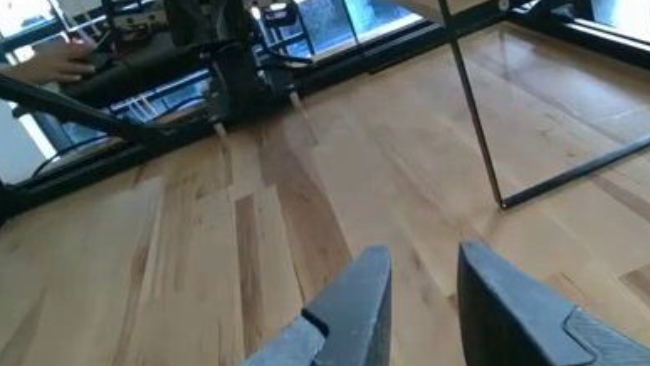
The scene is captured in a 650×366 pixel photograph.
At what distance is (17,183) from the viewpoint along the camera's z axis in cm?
79.1

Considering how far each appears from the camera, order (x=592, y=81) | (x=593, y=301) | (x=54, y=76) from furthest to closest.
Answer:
1. (x=54, y=76)
2. (x=592, y=81)
3. (x=593, y=301)

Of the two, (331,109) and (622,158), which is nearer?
(622,158)

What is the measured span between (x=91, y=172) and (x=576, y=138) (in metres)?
0.612

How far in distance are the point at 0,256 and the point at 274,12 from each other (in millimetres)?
420

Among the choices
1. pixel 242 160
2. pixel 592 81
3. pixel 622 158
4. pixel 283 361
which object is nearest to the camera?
pixel 283 361

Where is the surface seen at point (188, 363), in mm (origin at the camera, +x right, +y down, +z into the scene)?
(-90, 121, 375)

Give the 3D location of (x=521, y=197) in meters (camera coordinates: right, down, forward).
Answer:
(0.144, 0.010, 0.390)

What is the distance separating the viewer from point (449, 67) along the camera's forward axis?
661 mm

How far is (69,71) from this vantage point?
1100 mm

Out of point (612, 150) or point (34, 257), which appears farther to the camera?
point (34, 257)

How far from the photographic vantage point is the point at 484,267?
90 mm

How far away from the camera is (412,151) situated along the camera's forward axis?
1.681 feet

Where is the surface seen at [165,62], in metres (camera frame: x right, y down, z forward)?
(-0.307, -0.234, 1.085)

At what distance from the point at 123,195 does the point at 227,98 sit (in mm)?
185

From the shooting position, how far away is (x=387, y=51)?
0.756m

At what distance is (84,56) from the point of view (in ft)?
3.659

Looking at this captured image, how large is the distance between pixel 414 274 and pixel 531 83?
0.947 ft

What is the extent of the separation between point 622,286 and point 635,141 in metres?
0.154

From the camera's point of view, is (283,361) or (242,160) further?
(242,160)

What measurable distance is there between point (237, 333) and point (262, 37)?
475 millimetres

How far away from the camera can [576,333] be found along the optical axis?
66 mm

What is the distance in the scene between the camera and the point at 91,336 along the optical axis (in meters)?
0.445
